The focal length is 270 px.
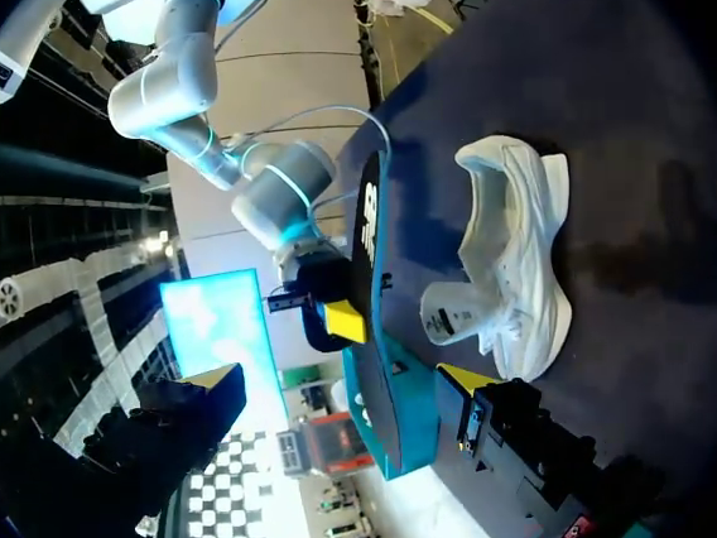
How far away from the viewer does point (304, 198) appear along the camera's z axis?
403 mm

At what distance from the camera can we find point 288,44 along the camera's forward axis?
67.96 inches

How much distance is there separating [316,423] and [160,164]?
6245 mm

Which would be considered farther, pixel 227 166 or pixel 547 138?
pixel 227 166

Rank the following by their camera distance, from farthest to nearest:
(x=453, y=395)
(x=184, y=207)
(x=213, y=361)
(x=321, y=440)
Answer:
(x=321, y=440)
(x=184, y=207)
(x=213, y=361)
(x=453, y=395)

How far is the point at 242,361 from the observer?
4.919ft

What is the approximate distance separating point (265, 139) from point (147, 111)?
191.4 cm

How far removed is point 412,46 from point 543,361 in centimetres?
207.5

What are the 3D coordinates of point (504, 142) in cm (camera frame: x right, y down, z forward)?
(14.0, -11.9, 20.5)

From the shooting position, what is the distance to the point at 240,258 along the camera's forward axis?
7.163ft

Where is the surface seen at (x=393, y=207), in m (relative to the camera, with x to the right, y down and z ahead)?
(0.087, -0.152, 0.650)

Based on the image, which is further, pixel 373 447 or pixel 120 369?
pixel 120 369

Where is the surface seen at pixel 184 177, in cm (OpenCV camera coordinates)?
(-143.7, -77.1, 179.4)

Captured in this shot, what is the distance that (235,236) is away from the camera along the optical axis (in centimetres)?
211.7

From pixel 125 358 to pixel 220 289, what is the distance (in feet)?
14.350

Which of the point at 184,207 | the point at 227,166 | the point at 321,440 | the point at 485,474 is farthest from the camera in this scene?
the point at 321,440

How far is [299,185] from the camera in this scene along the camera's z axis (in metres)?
0.390

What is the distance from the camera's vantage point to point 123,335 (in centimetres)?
349.8

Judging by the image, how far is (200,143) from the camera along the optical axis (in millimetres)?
462

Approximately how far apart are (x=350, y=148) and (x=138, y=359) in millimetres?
5770

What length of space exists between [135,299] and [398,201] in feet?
19.583

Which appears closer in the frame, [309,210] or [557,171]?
[557,171]

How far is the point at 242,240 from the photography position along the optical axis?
2.151 meters
